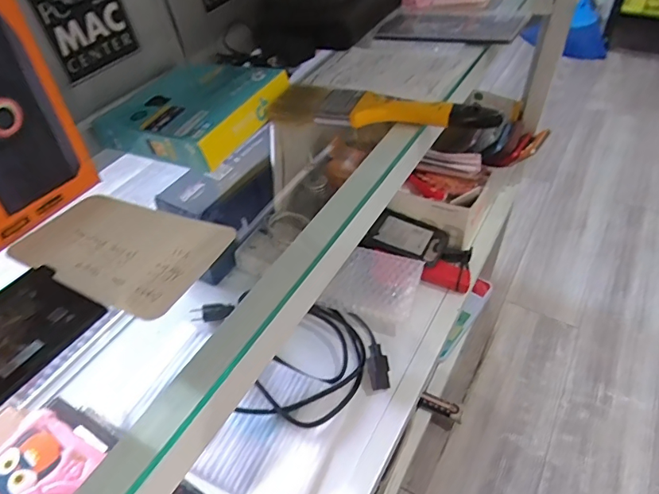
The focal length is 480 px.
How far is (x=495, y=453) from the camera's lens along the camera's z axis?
2.660 ft

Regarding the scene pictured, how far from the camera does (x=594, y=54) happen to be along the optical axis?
5.376ft

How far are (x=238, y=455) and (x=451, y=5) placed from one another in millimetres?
571

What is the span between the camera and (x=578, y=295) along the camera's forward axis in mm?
1101

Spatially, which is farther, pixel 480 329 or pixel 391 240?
pixel 480 329

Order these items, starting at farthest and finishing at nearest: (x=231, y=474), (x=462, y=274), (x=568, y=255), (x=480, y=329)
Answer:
(x=568, y=255) → (x=480, y=329) → (x=462, y=274) → (x=231, y=474)

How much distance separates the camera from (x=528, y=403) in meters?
0.861

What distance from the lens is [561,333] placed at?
97.0cm

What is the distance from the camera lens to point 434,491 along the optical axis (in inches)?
30.27

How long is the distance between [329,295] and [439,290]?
0.499ft

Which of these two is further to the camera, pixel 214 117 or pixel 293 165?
pixel 293 165

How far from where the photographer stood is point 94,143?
45.4 cm

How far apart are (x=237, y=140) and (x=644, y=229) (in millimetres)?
1137

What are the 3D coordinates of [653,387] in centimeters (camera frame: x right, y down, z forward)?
(58.3, 25.3, 86.9)

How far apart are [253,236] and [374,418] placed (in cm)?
30.6

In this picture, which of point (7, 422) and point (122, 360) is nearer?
point (7, 422)

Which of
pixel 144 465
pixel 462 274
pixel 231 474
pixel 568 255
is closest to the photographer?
pixel 144 465

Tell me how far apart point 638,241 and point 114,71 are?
3.904ft

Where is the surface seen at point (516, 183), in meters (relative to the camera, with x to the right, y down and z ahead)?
(0.319, -0.109, 0.823)

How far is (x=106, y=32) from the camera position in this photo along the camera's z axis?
1.460ft

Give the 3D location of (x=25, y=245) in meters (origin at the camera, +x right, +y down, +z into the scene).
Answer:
(-0.226, -0.001, 0.358)

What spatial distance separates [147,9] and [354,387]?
0.459 m

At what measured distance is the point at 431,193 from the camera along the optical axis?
661 millimetres
